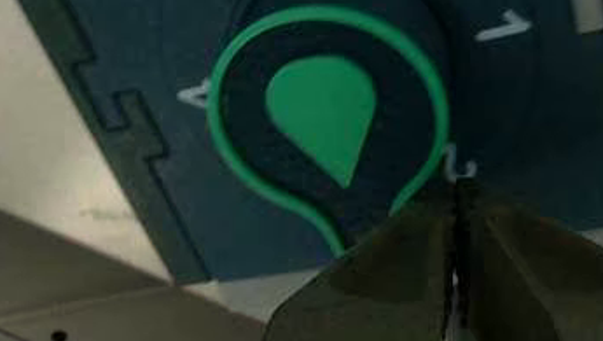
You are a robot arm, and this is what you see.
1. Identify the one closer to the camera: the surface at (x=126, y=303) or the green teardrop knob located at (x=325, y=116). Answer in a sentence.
Of the two, the surface at (x=126, y=303) and the green teardrop knob located at (x=325, y=116), the one nearest the camera is the green teardrop knob located at (x=325, y=116).
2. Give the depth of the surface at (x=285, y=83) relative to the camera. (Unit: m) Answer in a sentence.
The surface at (x=285, y=83) has a depth from the camera of 0.124 m.
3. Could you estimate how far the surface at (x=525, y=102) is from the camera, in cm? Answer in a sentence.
The surface at (x=525, y=102) lies at roughly 14.0 cm from the camera.
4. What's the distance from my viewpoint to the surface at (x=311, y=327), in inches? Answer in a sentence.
The range from the camera to the surface at (x=311, y=327) is 3.3 in.
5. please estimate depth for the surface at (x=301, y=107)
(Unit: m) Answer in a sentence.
Measured from the camera, the surface at (x=301, y=107) is 0.126 m away.
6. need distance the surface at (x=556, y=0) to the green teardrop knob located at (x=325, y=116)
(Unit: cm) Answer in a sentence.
distance from the surface at (x=556, y=0) to the green teardrop knob located at (x=325, y=116) is roughly 4.6 cm
